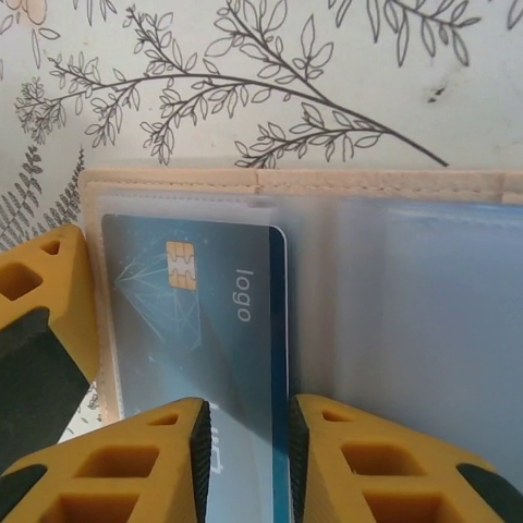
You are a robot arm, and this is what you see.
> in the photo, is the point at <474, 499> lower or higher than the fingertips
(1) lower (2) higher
1
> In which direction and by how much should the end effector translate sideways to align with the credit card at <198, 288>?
1.2 cm to the left
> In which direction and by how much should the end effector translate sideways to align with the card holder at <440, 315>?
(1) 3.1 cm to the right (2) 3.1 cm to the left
1
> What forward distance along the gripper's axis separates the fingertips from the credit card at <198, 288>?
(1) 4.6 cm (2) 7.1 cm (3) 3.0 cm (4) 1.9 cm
4
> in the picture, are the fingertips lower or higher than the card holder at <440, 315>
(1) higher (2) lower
2
